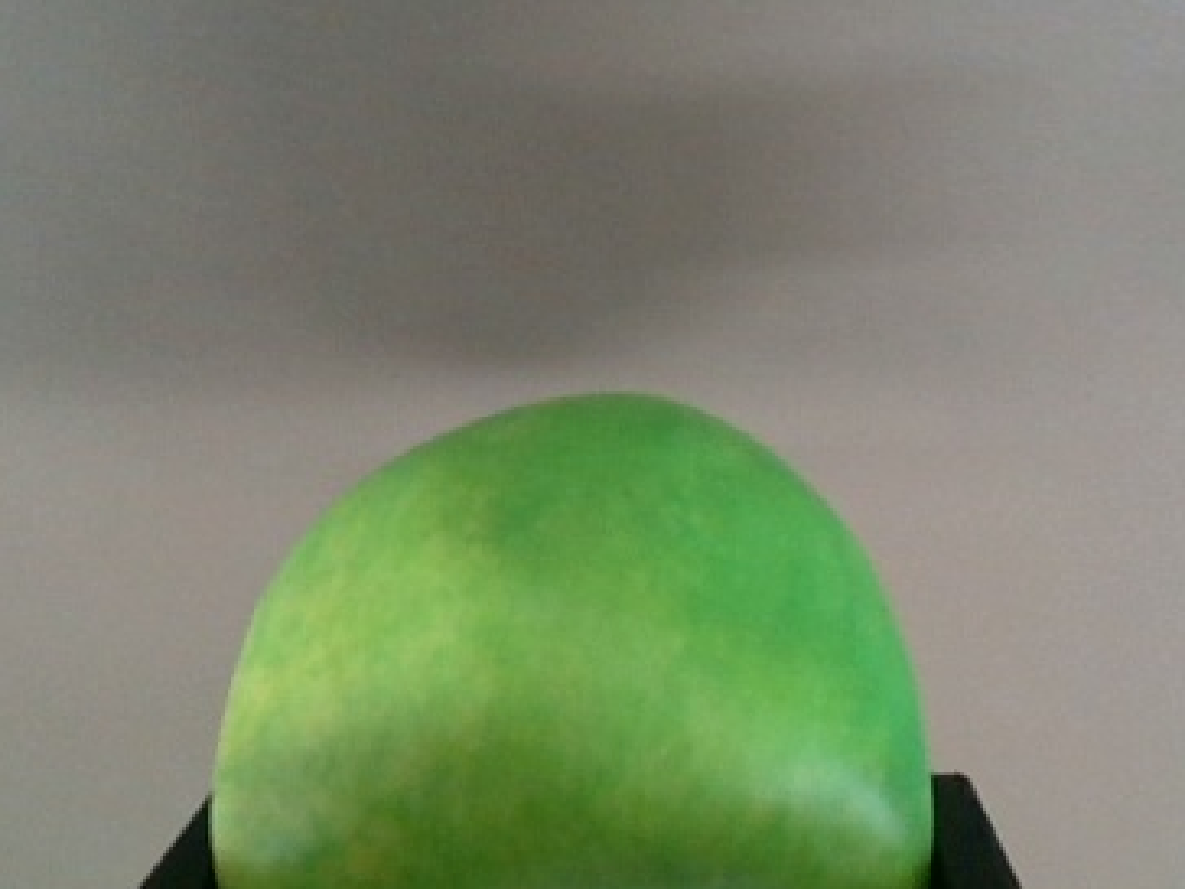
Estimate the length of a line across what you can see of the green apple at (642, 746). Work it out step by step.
Physical size ≈ 7.4 cm
Edge pixels: (221, 886), (907, 658)
Apparent size = sqrt((907 - 221)^2 + (886 - 658)^2) = 723 px
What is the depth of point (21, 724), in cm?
47.2
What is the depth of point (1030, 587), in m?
0.371
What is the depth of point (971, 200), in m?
0.293
